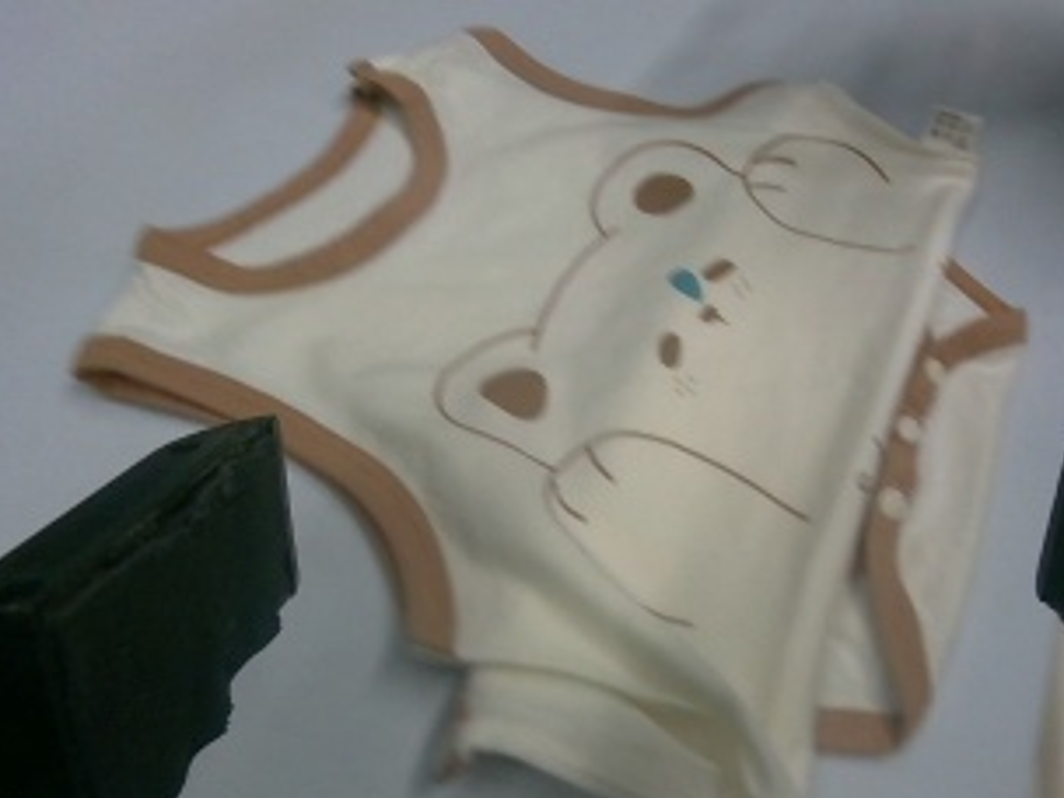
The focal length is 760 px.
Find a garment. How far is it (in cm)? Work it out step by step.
Position in the image: (593, 316)
Edge pixels: (142, 242), (970, 535)
Span in pixels = sqrt((970 - 142)^2 + (535 - 242)^2) = 878 px
Physical span ≈ 28.2 cm
Distance = focal length * physical span / span in pixels = 760 * 28.2 / 878 = 24.4 cm
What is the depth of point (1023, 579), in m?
0.22
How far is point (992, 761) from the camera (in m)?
0.19
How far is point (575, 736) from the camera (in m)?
0.17
